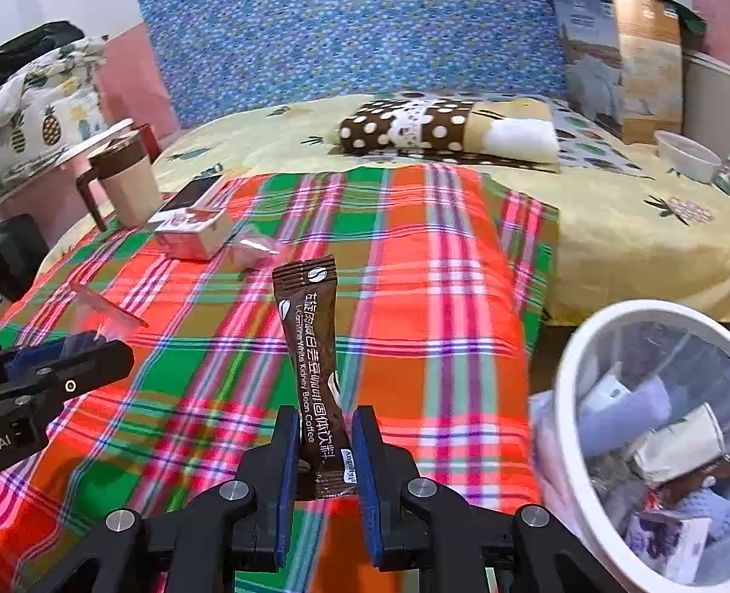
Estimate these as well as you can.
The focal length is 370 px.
Let me know the depth of point (x=65, y=542).
1: 8 cm
2: 13 cm
Answer:
2
please estimate depth for point (x=172, y=35)
1: 34 cm
2: 111 cm
3: 61 cm
4: 202 cm
Answer:
2
What's the camera's distance to the round white-rimmed waste bin at pixel (x=568, y=409)?
1: 19 cm
2: 30 cm
Answer:
1
So how far away from us is the slim brown foil coffee sachet at pixel (x=308, y=372) in this picture?
1: 13 cm
2: 6 cm
Answer:
1
How far off is point (x=623, y=209) from whoever took this picture?
1: 26 cm
2: 6 cm
3: 12 cm
4: 53 cm
Answer:
4
